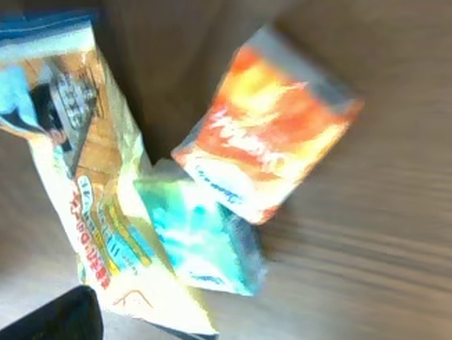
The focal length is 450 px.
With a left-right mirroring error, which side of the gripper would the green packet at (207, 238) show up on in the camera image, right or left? right
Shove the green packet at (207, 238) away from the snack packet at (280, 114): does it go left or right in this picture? left
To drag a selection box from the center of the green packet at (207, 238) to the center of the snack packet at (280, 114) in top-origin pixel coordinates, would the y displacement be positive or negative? negative
